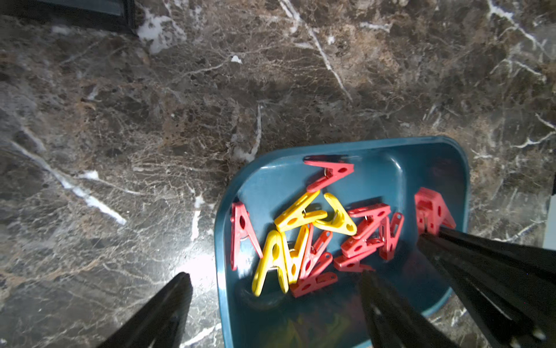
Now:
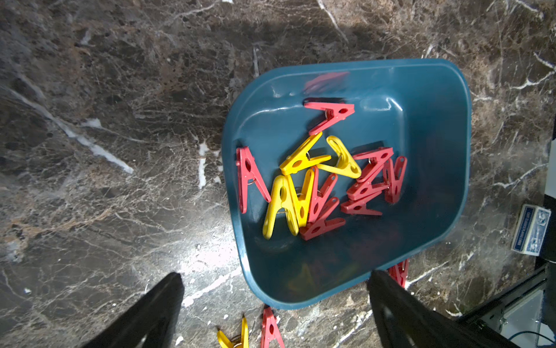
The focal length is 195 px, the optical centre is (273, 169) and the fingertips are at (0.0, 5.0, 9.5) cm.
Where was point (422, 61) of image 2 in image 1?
[423, 139]
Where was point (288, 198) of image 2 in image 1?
[280, 255]
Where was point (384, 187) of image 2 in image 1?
[379, 245]
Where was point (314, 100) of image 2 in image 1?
[315, 158]
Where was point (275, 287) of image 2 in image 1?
out of view
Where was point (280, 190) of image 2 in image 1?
[272, 247]
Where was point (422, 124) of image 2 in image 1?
[420, 185]
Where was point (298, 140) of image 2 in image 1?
[296, 194]
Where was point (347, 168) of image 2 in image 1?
[342, 226]
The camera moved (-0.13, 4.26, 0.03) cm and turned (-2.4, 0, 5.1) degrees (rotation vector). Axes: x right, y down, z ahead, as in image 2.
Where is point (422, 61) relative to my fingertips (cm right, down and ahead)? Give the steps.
In image 1: (423, 139)
Lens distortion: small, but non-square pixels can throw off triangulation
Estimated depth ≈ 16.2 cm
Right of the camera ≈ 12.5 cm
Down from the camera ≈ -8.4 cm
Offset = (right, down, depth) − fingertips = (12.5, -8.4, 16.2) − (0.0, 5.0, 9.5) = (12.5, -13.4, 6.7) cm
Between the fingers? no
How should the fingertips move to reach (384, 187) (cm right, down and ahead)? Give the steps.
In image 1: (379, 245)
Lens distortion: small, but non-square pixels can throw off triangulation
Estimated depth ≈ 23.8 cm
Right of the camera = (x − centre x) × depth ÷ focal length = (384 − 273) × 23.8 ÷ 195 = 13.5 cm
Down from the camera = (y − centre y) × depth ÷ focal length = (187 − 169) × 23.8 ÷ 195 = 2.2 cm
Offset = (right, down, depth) − fingertips = (13.5, 2.2, 23.8) − (0.0, 5.0, 9.5) = (13.5, -2.8, 14.3) cm
Between the fingers? no
